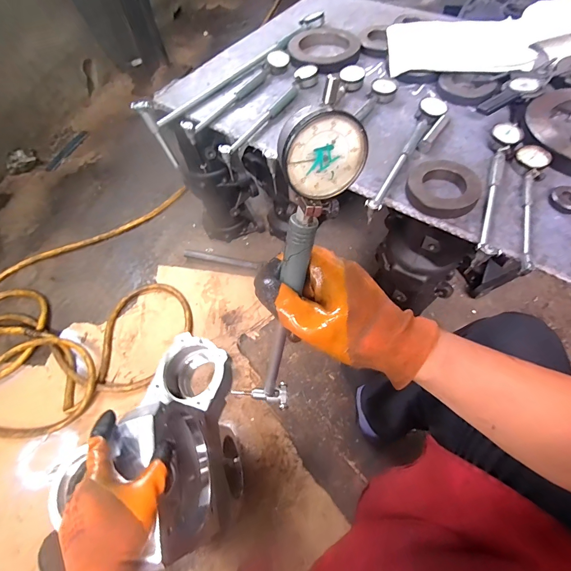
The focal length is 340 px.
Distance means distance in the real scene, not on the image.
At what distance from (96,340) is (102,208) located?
0.540 meters

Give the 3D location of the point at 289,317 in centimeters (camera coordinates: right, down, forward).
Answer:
(0.4, 2.6, 28.0)

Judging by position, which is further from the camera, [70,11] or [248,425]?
[70,11]

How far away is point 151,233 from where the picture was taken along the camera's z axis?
1.228 metres

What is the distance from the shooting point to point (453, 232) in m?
0.563

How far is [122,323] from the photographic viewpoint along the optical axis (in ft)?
3.355

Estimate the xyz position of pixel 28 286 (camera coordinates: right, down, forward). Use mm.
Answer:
(-837, 4, 1115)

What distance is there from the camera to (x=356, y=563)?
16.93 inches

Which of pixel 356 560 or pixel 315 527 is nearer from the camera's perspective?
pixel 356 560

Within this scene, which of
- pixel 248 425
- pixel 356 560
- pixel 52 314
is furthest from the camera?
pixel 52 314

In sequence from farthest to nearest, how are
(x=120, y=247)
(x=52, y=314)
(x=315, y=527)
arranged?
(x=120, y=247), (x=52, y=314), (x=315, y=527)

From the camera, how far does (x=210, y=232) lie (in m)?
1.187

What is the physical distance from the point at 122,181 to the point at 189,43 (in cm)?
116.6

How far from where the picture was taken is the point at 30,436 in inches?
34.29

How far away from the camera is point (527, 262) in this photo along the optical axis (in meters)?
0.503

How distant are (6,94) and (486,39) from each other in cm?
165.0

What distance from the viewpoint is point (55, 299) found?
1095 millimetres

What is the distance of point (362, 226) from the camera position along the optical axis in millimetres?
1122

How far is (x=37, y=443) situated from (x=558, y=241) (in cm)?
119.6

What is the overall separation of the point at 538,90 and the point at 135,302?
112.8cm

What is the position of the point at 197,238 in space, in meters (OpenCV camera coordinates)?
(-0.304, -0.163, 1.187)

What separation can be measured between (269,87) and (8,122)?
1.209 meters

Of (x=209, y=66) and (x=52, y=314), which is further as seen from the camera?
(x=52, y=314)
